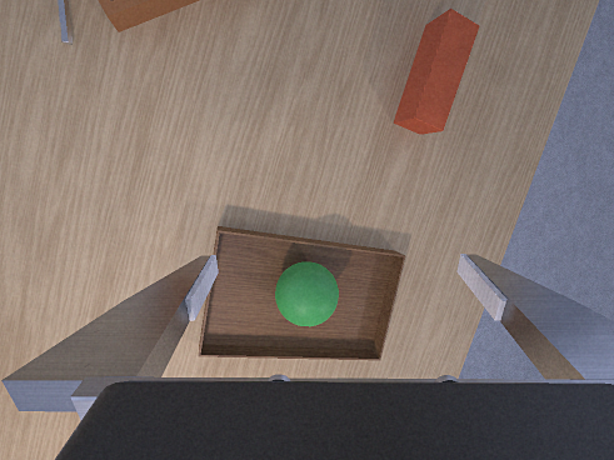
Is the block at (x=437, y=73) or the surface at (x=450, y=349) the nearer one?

It's the block at (x=437, y=73).

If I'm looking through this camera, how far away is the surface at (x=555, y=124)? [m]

It's about 1.528 m away.

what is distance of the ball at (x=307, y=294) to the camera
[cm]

Its depth is about 28.5 cm.

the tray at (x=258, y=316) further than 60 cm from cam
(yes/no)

no

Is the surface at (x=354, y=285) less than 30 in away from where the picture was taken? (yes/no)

yes

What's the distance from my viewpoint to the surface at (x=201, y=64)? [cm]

I'd say 28.2 cm.

